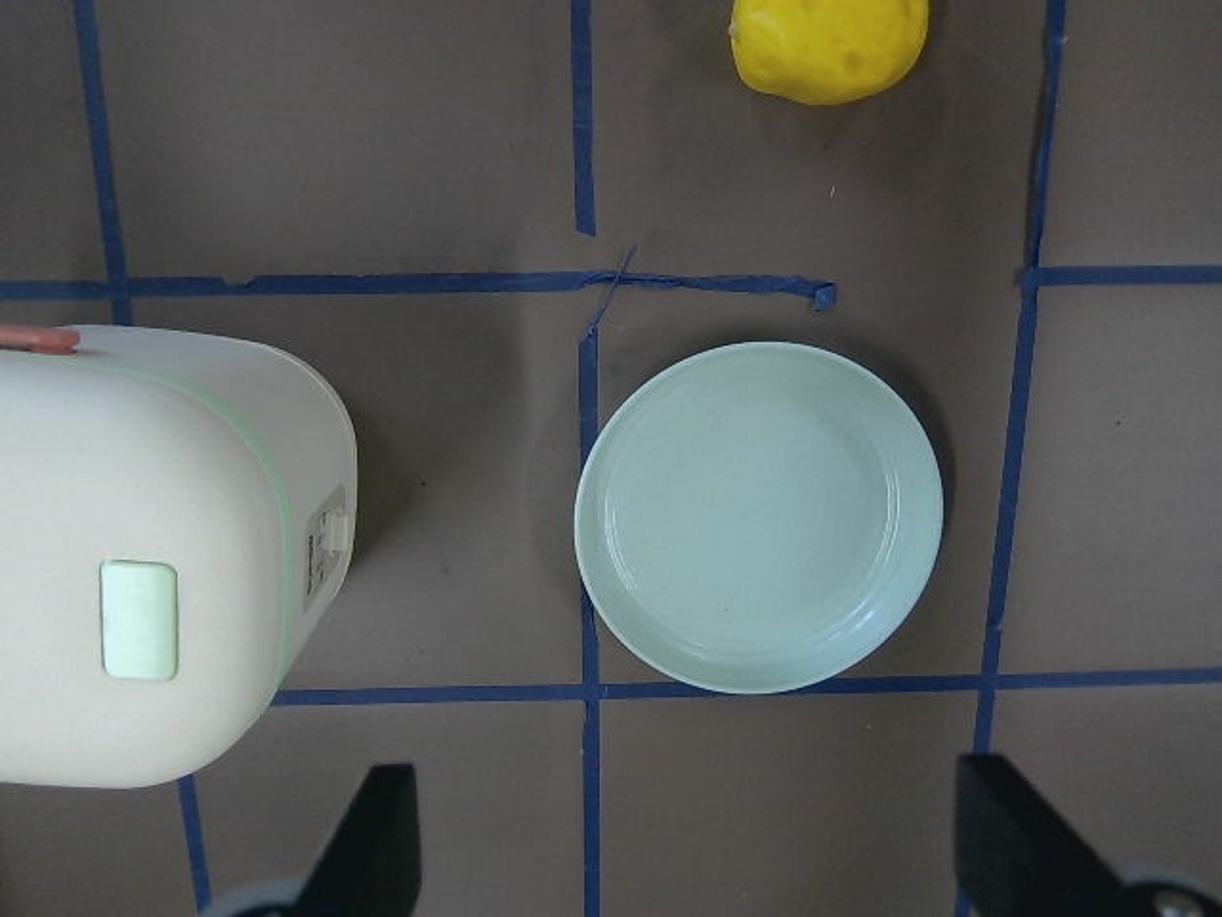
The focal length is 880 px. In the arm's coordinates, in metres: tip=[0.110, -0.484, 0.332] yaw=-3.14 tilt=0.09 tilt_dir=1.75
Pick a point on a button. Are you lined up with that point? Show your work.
Button: at (138, 591)
Where the gripper would land: (629, 457)
Error right in the picture ≈ -0.176 m
Error up in the picture ≈ -0.013 m
Picture right, in the arm's axes = (cos(yaw), sin(yaw)) = (cos(-3.14), sin(-3.14)) = (-1.000, -0.002)
Picture up, in the arm's axes = (-sin(yaw), cos(yaw)) = (0.002, -1.000)
Move = error right × picture right + error up × picture up = -0.176 × (-1.000, -0.002) + (-0.013) × (0.002, -1.000) = (0.176, 0.013) m
Target = tip + move = (0.110, -0.484) + (0.176, 0.013) = (0.286, -0.471) m
Length of the move = √(0.176² + 0.013²) = 0.176 m
Lined up (within 0.02 m)? 0.176 ≥ 0.02, so no
